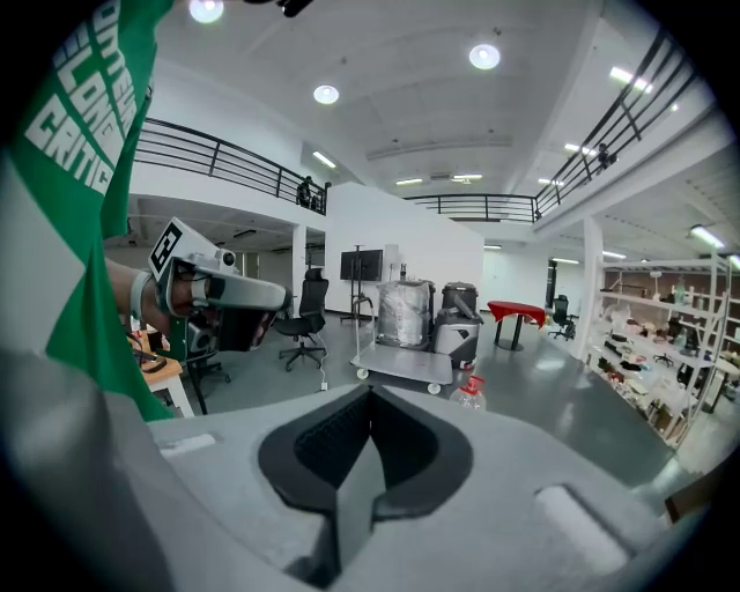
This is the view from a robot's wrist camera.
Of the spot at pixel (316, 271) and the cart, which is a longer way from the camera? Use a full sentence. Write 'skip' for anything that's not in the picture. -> Of the spot at pixel (316, 271) and the cart, the one with the larger depth is the spot at pixel (316, 271).
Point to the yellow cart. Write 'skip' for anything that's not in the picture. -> skip
